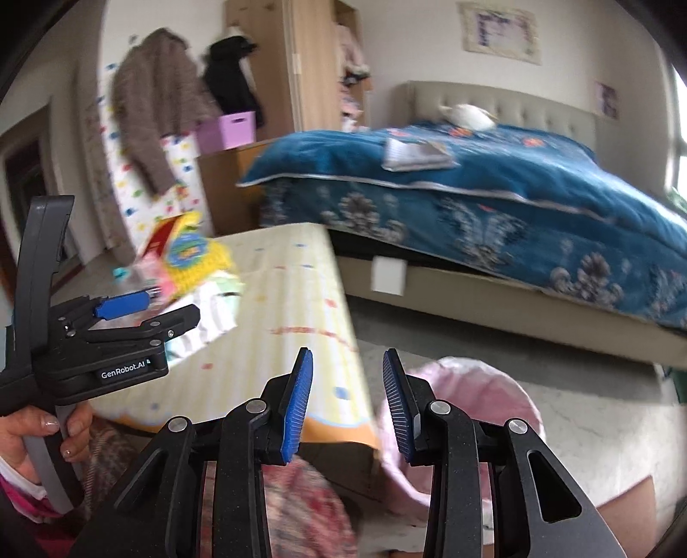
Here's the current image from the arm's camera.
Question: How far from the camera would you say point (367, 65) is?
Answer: 189.5cm

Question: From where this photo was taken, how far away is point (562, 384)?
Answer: 59.4cm

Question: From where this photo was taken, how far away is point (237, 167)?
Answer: 132.4cm

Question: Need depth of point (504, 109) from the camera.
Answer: 155.3cm

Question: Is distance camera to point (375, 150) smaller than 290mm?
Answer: no

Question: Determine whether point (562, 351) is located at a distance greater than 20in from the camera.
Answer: yes

